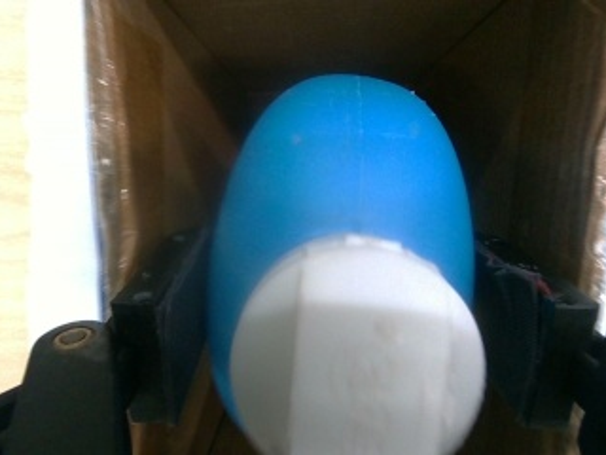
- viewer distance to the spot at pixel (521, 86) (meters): 0.105
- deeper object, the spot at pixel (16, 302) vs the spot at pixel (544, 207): spot at pixel (16, 302)
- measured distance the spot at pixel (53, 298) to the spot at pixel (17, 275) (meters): 0.037
